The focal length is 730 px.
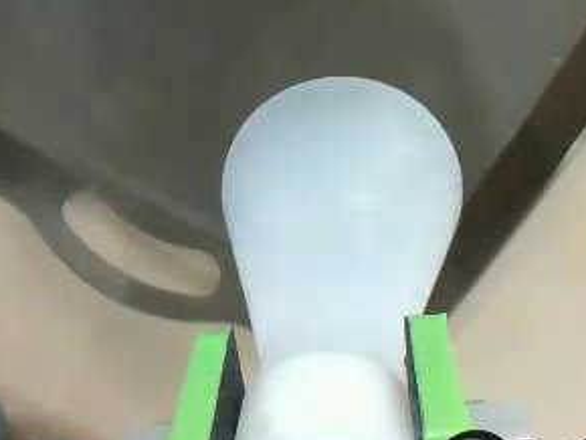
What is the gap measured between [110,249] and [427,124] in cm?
19.5

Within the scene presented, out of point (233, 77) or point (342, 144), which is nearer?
point (342, 144)

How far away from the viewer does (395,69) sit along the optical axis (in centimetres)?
32.4

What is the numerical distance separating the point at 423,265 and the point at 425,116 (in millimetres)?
61

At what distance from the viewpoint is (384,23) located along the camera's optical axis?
0.316 meters

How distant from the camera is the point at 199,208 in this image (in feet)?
1.165

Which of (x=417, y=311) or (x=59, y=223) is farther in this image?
(x=59, y=223)

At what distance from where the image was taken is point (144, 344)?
15.55 inches

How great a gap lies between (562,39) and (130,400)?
304 millimetres

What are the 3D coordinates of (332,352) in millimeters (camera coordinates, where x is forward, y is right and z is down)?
(142, 8, 26)

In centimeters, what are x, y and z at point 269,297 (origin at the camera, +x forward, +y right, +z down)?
(17.6, -0.5, 1.9)

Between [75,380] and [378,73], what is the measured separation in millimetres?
243

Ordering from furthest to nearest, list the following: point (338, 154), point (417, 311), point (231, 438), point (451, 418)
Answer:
point (338, 154)
point (417, 311)
point (231, 438)
point (451, 418)

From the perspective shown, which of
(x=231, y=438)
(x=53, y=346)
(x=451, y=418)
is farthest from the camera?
(x=53, y=346)

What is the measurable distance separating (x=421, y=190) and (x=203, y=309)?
0.167 meters

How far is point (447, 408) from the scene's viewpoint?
0.118m

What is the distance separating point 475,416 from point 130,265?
27.7cm

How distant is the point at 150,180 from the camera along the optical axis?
1.143 feet

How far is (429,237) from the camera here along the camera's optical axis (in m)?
0.204

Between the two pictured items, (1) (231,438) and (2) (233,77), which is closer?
(1) (231,438)

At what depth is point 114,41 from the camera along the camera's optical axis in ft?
1.045

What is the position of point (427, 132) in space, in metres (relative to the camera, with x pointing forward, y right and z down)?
(0.231, 0.043, -0.028)

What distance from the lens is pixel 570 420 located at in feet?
1.387
